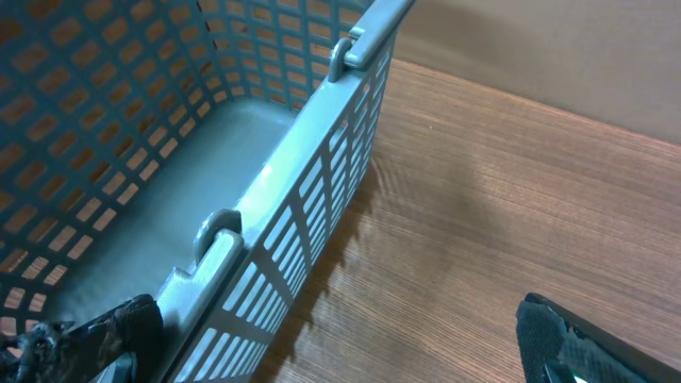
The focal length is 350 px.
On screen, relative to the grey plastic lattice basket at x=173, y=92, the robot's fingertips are lower.
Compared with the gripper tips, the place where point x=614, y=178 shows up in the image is higher.
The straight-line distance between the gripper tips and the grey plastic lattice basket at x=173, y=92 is 0.407 m.
